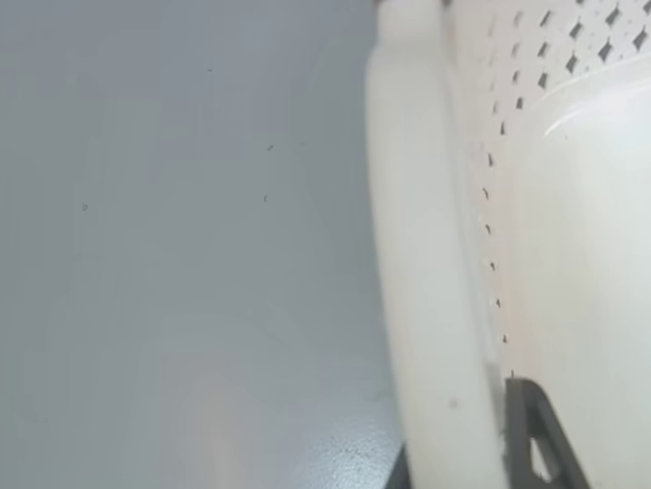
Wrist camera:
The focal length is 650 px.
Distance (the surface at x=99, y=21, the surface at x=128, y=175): 0.07 m
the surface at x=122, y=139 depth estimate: 0.32 m
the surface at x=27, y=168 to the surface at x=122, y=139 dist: 0.05 m
